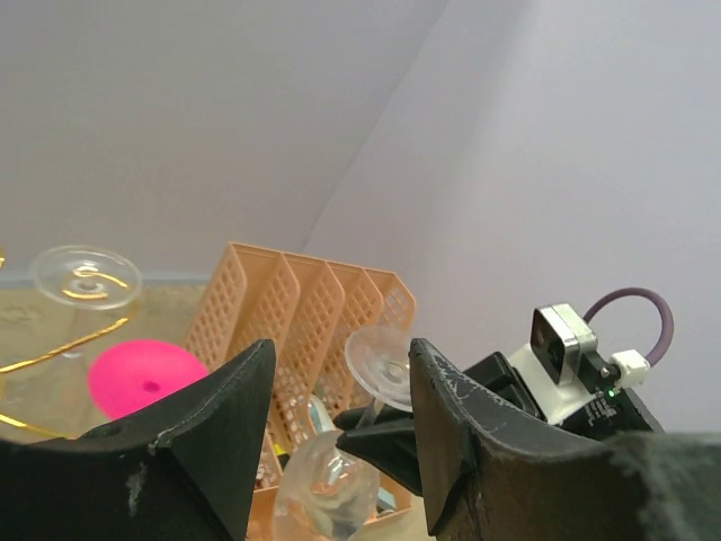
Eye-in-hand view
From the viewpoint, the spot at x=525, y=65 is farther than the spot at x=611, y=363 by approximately 47.9 centimetres.
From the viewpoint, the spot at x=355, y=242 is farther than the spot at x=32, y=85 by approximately 44.6 centimetres.
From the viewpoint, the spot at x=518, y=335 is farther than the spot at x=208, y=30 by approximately 14.9 centimetres.
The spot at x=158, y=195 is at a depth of 75.7 centimetres.
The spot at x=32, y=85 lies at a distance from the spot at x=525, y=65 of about 73.8 centimetres.
